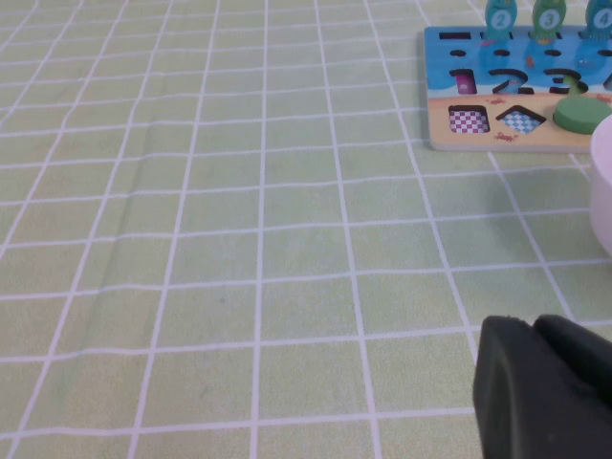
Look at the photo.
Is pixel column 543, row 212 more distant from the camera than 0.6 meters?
no
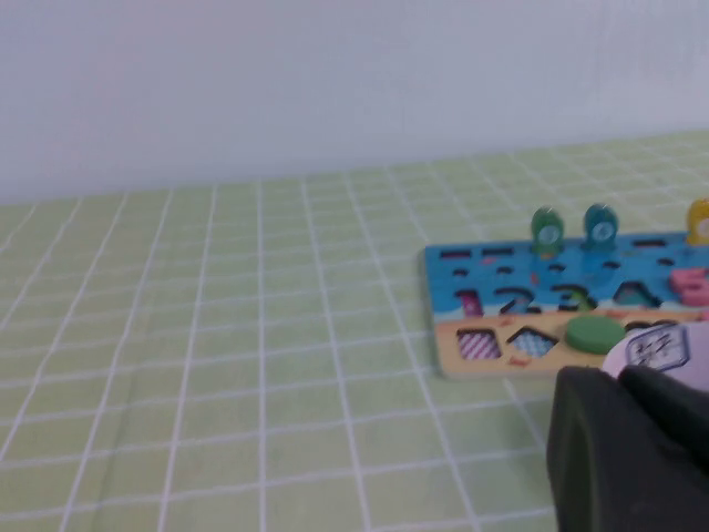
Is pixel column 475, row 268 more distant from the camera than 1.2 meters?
no
